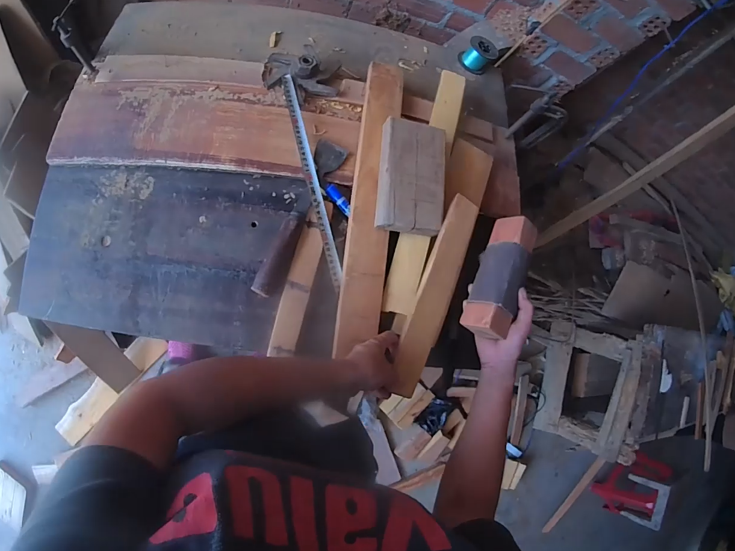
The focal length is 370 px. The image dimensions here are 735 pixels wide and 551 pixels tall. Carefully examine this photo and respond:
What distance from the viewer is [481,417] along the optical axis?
0.456m

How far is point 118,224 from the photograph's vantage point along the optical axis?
0.492 m

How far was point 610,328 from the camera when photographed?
1308 millimetres

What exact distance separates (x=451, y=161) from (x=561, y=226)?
80.8cm

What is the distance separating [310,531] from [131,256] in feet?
1.611

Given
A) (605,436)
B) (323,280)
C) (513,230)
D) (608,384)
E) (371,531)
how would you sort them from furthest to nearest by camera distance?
1. (608,384)
2. (605,436)
3. (323,280)
4. (513,230)
5. (371,531)

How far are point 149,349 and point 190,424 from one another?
3.402 ft

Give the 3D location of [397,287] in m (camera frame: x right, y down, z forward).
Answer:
(0.047, 0.019, 0.579)

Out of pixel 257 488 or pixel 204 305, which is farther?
pixel 204 305

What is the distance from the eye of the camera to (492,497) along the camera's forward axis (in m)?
0.399

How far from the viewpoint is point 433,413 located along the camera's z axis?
4.379 ft

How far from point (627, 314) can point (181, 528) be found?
65.55 inches

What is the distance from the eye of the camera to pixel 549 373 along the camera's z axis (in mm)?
1482

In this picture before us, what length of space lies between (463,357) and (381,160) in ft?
1.151

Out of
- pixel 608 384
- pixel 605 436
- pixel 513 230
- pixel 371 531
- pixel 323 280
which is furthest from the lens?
pixel 608 384

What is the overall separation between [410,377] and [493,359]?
0.397 ft

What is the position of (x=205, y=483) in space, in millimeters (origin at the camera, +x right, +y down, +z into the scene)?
(-95, 121, 178)

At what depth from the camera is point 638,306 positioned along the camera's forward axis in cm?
127.1

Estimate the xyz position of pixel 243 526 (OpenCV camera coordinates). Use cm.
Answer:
(-6.7, 13.7, 16.1)

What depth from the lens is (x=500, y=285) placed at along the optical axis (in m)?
0.481

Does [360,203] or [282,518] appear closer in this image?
[282,518]

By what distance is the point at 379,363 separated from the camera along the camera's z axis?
442 mm

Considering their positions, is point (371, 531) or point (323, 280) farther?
point (323, 280)
